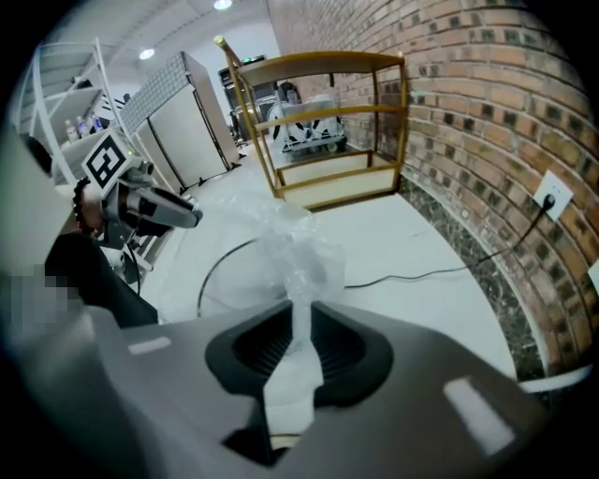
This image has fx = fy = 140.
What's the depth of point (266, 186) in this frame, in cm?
111.0 cm
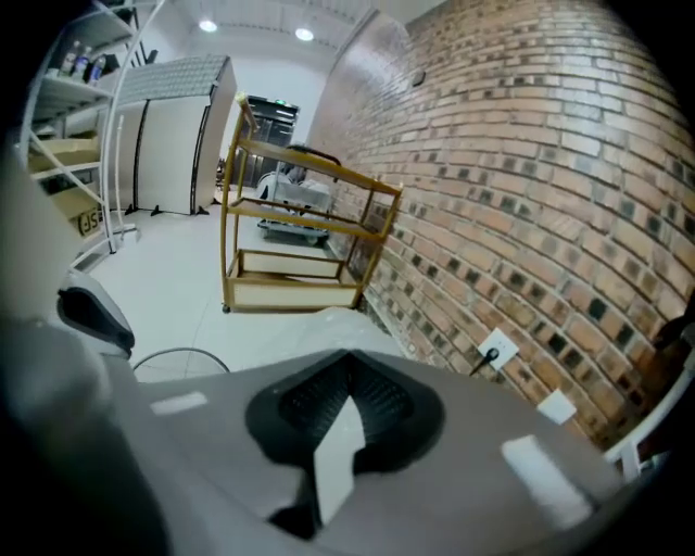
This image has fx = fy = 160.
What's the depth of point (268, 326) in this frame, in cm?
65.6 cm
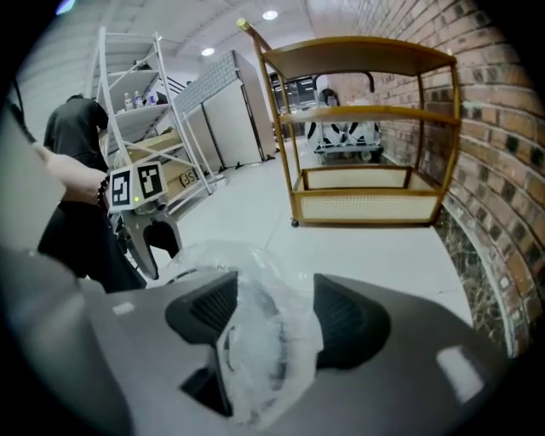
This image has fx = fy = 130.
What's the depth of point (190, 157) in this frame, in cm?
105.9 cm
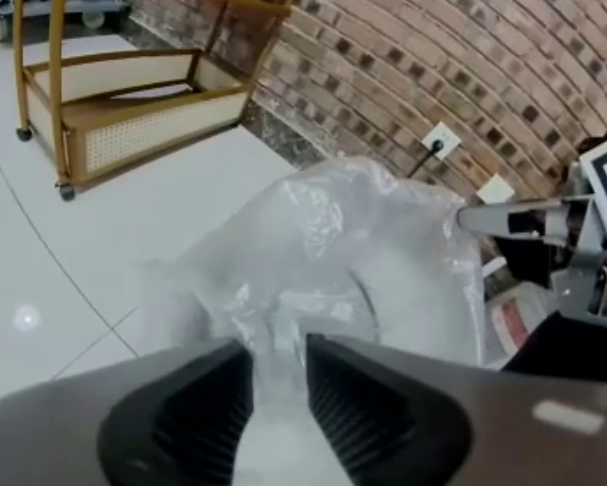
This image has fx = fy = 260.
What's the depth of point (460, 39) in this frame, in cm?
55.9 cm
